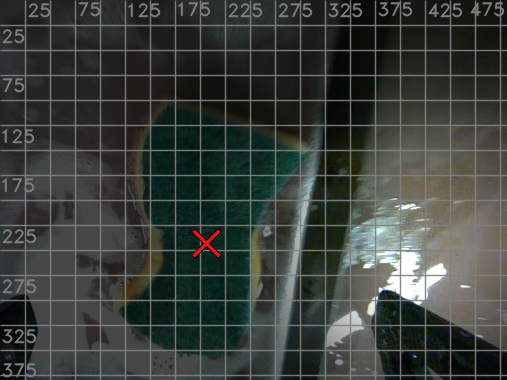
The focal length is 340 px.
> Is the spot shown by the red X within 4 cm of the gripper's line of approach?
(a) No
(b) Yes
(b)
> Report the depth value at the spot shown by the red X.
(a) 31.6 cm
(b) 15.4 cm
(b)
